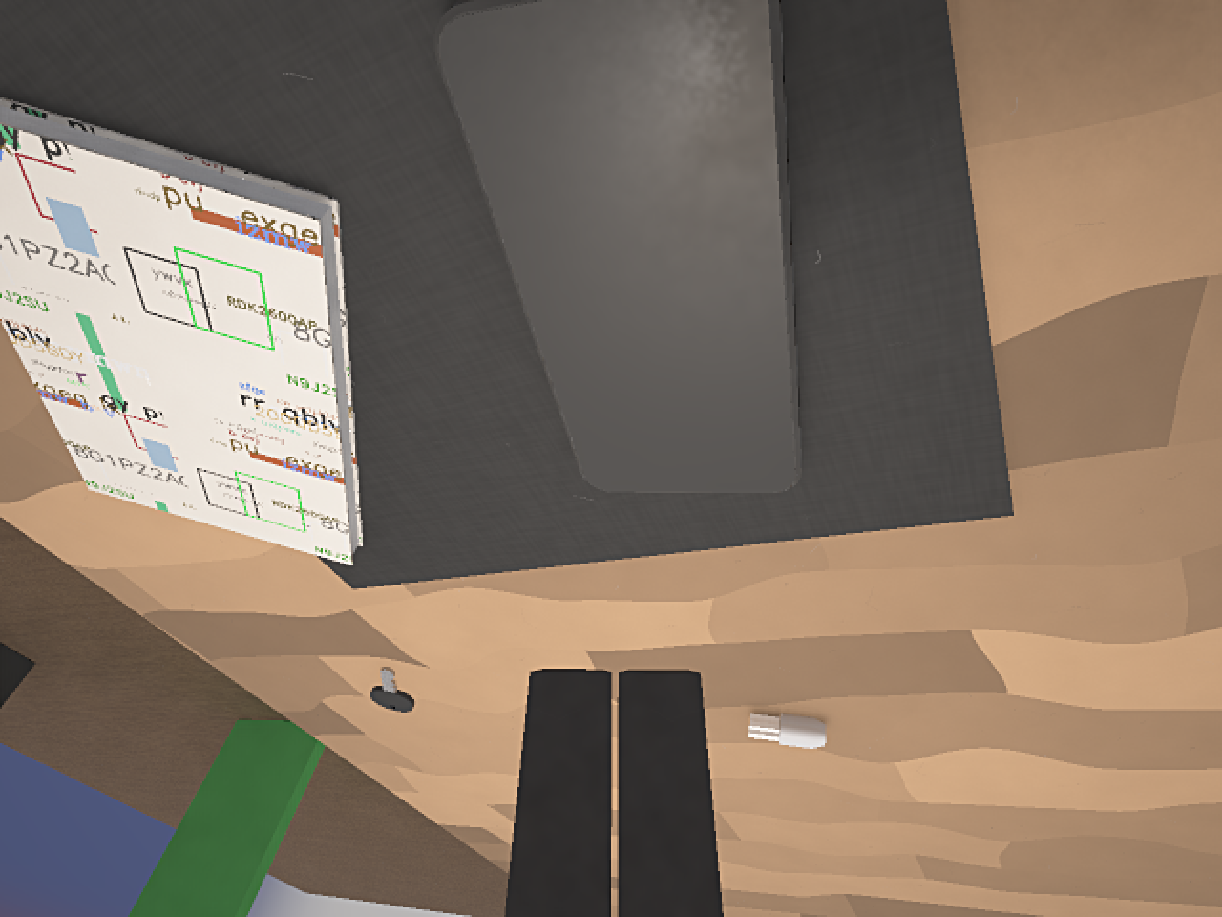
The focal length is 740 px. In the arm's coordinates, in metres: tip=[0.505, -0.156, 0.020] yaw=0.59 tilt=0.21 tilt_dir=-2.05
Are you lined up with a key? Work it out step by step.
Key: pixel (390, 694)
Where the gripper would land: (692, 317)
Offset right in the image ≈ -0.162 m
Offset up in the image ≈ -0.312 m
Image right, in the arm's axes = (cos(yaw), sin(yaw)) = (cos(0.59), sin(0.59)) = (0.831, 0.556)
Image up, in the arm's axes = (-sin(yaw), cos(yaw)) = (-0.556, 0.831)
Move = offset right * image right + offset up * image up = -0.162 * (0.831, 0.556) + (-0.312) * (-0.556, 0.831) = (0.039, -0.349) m
Goal = tip + move = (0.505, -0.156) + (0.039, -0.349) = (0.544, -0.505) m
Length of the move = sqrt(0.039^2 + (-0.349)^2) = 0.351 m
Lined up (within 0.02 m)? 0.351 >= 0.02, so no
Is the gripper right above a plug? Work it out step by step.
Plug: pixel (789, 730)
Where the gripper would land: (692, 317)
Offset right in the image ≈ 0.068 m
Offset up in the image ≈ -0.243 m
Image right, in the arm's axes = (cos(yaw), sin(yaw)) = (cos(0.59), sin(0.59)) = (0.831, 0.556)
Image up, in the arm's axes = (-sin(yaw), cos(yaw)) = (-0.556, 0.831)
Move = offset right * image right + offset up * image up = 0.068 * (0.831, 0.556) + (-0.243) * (-0.556, 0.831) = (0.192, -0.164) m
Goal = tip + move = (0.505, -0.156) + (0.192, -0.164) = (0.697, -0.320) m
Length of the move = sqrt(0.192^2 + (-0.164)^2) = 0.253 m
Lined up (within 0.02 m)? 0.253 >= 0.02, so no
